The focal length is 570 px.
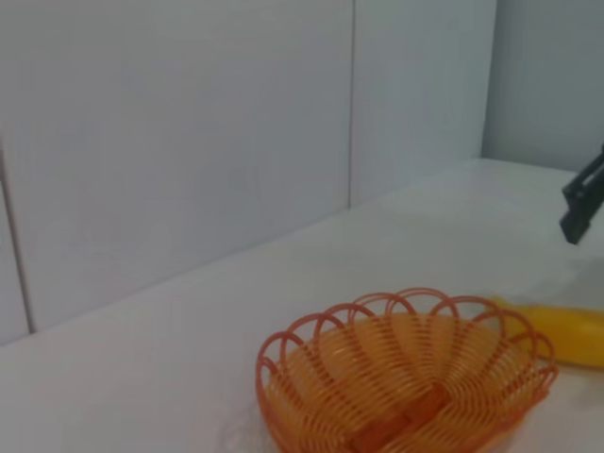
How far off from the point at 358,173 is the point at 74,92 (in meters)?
0.368

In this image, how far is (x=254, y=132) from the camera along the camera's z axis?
0.537m

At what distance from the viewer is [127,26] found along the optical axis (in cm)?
41.6

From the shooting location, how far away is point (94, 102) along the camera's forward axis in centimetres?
41.1

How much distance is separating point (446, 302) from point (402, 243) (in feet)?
0.714

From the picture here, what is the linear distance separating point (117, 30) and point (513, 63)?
2.186 ft

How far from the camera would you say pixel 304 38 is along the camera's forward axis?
558mm

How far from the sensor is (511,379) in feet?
1.066

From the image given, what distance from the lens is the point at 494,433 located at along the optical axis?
28.1 centimetres

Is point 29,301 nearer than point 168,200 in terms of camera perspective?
Yes

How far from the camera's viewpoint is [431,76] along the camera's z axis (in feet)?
2.509

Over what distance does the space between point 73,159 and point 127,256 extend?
0.306 ft

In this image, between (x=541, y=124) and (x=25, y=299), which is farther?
(x=541, y=124)

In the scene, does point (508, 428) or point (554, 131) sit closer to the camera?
point (508, 428)

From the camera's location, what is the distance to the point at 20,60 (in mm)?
367

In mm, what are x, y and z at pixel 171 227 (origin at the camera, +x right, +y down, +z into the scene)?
(-106, -1, 492)

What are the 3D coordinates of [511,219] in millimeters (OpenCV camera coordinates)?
(244, -11, 658)

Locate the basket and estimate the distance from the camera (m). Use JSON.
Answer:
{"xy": [406, 377], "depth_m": 0.344}
